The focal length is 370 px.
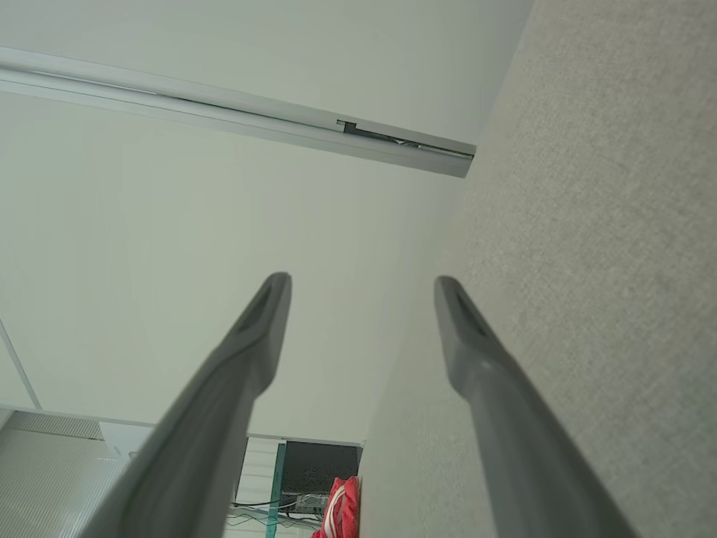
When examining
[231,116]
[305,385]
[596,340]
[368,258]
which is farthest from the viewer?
[305,385]

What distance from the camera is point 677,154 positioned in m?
0.142

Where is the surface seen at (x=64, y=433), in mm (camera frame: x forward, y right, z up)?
(2516, -2052, -1151)

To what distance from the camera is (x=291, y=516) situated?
79.05 inches

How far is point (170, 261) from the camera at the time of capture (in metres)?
0.785

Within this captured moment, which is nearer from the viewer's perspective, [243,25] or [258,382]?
[258,382]

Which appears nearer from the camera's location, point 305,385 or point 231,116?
point 231,116

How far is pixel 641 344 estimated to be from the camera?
0.481 ft

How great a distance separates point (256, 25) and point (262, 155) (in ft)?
0.656

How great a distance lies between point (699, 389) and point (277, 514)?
7.162 feet

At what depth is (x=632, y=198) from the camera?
0.160m

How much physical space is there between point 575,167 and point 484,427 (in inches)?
7.25

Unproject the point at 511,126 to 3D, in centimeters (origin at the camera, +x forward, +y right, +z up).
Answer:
(29.2, 12.5, 11.6)

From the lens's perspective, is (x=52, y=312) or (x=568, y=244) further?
(x=52, y=312)

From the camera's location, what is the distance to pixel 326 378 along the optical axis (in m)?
1.026

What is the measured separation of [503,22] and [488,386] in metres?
0.641

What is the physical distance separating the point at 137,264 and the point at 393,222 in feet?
1.823

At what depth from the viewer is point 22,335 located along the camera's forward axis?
90.8cm

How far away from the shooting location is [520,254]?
0.241 m

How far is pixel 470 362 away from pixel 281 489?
2.218m

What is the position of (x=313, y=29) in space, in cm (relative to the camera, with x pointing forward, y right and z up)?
(54.3, -6.8, 36.2)

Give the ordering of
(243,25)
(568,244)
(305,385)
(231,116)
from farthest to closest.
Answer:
(305,385) > (231,116) > (243,25) > (568,244)

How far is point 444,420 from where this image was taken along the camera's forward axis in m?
0.312
